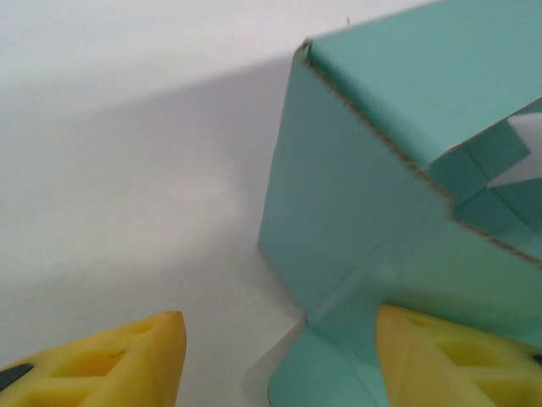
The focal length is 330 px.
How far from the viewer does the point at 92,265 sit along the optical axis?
0.437ft

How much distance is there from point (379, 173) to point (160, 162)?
4.58 inches

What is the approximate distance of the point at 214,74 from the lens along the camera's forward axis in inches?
7.16

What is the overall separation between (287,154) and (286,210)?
2.3 cm

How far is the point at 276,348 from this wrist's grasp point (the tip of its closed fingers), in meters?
0.055

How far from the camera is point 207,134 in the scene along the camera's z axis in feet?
0.550

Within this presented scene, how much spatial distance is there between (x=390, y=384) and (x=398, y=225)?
4.4 centimetres

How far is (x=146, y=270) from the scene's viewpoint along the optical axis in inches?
5.43

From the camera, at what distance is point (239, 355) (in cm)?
13.6

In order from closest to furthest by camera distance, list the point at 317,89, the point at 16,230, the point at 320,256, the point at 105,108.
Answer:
the point at 317,89
the point at 320,256
the point at 16,230
the point at 105,108

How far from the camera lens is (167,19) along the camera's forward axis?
18.6 centimetres

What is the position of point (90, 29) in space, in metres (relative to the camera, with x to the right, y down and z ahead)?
(-0.093, -0.091, 0.171)

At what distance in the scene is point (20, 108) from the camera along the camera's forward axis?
0.147 metres

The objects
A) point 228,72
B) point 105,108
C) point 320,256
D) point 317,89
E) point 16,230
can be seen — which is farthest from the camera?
point 228,72

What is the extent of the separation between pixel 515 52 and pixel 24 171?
17.1 centimetres

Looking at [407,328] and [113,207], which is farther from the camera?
[113,207]

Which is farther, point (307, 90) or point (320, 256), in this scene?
point (320, 256)

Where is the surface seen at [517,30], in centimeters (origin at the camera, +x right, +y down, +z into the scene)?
(5.5, -3.8, 7.3)

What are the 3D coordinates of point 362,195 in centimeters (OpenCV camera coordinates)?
(2.1, -0.2, 7.4)

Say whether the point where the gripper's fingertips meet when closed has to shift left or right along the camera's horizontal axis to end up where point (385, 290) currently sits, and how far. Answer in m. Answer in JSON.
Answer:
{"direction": "right", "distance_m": 0.029}

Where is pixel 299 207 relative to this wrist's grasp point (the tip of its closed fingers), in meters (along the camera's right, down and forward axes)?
(0.008, -0.033, 0.008)

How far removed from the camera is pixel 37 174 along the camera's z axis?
0.140 meters

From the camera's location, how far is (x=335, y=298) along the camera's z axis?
4.36 inches

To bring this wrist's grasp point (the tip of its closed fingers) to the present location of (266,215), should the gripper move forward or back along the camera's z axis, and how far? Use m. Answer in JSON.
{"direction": "forward", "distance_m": 0.035}

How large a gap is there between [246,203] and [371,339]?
81mm

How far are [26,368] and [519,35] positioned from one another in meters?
0.124
